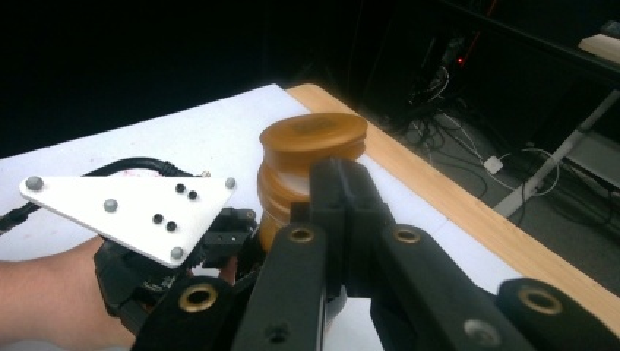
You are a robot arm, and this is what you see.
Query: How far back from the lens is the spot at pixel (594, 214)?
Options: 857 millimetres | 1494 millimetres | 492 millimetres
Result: 1494 millimetres
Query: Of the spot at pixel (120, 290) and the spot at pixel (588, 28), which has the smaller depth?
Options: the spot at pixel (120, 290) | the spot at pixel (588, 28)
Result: the spot at pixel (120, 290)
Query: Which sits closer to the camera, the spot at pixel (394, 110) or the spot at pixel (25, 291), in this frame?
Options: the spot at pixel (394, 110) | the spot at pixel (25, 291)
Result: the spot at pixel (25, 291)
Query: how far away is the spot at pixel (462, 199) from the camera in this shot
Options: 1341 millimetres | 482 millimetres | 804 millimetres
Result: 482 millimetres
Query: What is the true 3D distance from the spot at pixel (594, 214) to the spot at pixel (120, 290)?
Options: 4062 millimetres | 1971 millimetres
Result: 1971 millimetres
